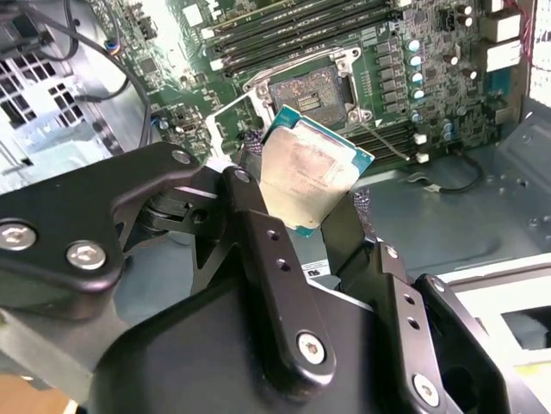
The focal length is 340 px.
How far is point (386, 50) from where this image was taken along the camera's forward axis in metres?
0.271

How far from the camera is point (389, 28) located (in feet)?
0.878

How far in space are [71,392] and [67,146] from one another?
0.755 feet

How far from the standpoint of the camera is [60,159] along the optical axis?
9.85 inches

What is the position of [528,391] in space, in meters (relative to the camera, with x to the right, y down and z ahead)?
(0.062, 0.046, 0.083)

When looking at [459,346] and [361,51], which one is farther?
[361,51]

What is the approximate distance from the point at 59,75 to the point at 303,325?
0.340 m

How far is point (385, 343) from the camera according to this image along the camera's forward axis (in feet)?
0.257

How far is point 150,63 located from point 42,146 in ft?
0.355

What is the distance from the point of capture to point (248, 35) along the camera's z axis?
0.883 feet

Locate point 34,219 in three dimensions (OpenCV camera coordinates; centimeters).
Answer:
(-4.4, 0.3, 6.2)

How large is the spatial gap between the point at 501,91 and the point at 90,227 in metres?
0.333

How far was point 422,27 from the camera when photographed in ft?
0.873

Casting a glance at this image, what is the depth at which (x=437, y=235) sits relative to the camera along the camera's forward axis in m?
0.258

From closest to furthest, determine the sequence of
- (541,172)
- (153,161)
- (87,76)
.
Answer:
(153,161) → (541,172) → (87,76)

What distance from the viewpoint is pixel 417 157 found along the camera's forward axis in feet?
1.039

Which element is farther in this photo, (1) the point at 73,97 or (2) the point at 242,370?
(1) the point at 73,97

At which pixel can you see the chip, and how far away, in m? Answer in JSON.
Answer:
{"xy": [310, 168], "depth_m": 0.143}
